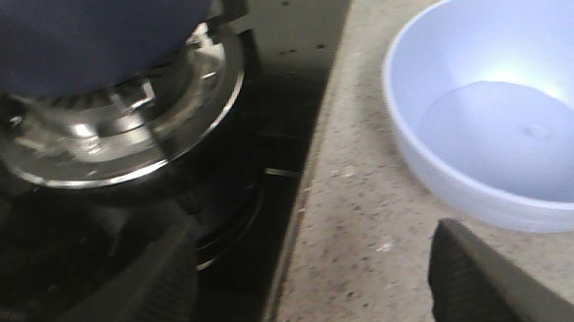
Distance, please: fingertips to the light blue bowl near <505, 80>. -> Approximately 9.5 in.
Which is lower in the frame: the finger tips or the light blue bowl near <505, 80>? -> The finger tips.
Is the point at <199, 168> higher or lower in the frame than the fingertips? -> Higher.
